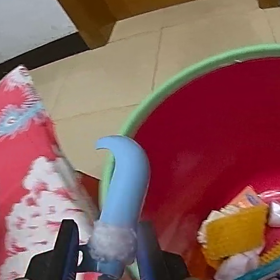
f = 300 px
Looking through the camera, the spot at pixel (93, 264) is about 10.7 cm away.
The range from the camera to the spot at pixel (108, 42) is 150.8 cm.
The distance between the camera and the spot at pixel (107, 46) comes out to 148.4 cm.
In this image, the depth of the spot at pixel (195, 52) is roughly 117.3 cm.
